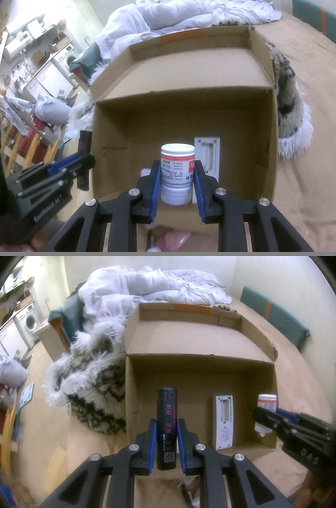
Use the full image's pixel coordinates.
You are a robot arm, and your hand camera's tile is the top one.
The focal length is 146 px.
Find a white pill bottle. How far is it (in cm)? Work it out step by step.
Location: (177, 174)
Edge pixels: (161, 174), (193, 174)
Span in pixels = 193 - 161 = 32 px
Physical span: about 2.4 cm
Distance = focal length * physical span / span in pixels = 146 * 2.4 / 32 = 10.9 cm
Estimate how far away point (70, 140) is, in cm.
128.6
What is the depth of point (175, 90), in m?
0.168
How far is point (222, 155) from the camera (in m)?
0.230
